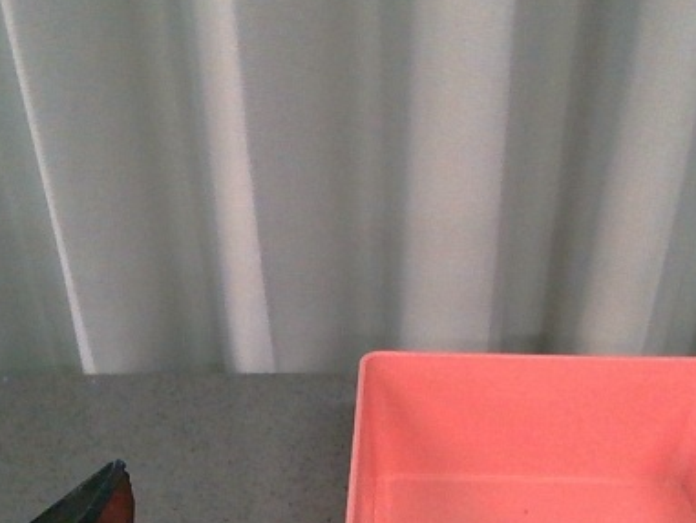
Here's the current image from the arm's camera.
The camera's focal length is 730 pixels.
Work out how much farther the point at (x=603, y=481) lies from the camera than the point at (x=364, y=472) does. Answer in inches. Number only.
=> 3
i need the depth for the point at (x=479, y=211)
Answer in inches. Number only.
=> 23
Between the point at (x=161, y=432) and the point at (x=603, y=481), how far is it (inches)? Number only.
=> 14
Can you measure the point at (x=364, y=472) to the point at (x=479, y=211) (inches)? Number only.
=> 10
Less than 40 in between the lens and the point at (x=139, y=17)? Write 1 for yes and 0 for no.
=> 1
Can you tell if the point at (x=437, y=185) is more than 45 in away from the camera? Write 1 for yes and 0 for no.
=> 0
